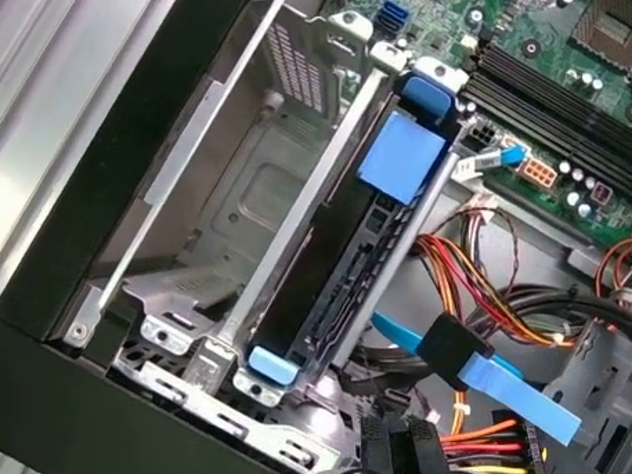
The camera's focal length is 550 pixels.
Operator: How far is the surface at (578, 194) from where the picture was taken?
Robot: 31.7 cm
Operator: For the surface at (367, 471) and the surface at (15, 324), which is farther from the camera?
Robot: the surface at (15, 324)
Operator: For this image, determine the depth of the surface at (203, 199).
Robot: 32.2 cm
